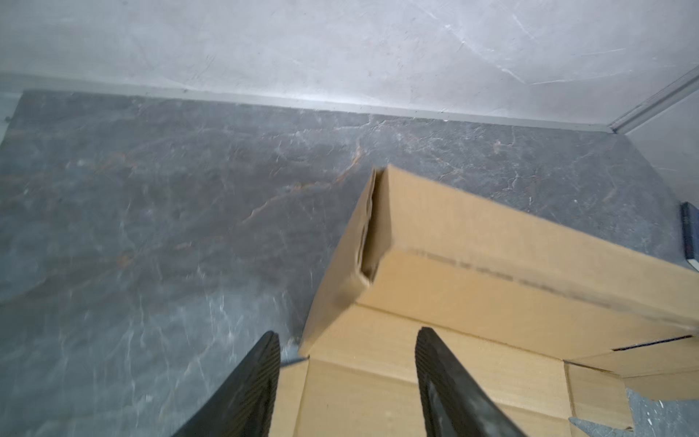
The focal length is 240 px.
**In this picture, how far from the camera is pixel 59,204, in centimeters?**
20.5 centimeters

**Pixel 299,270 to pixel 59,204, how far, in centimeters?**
20.7 centimeters

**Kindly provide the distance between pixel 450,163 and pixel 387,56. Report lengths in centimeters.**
17.0 centimeters

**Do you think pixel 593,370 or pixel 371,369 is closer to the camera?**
pixel 371,369

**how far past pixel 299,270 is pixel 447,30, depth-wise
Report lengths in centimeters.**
8.7 centimeters

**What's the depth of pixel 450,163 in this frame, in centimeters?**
37.2 centimeters

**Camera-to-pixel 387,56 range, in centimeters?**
33.6 centimeters

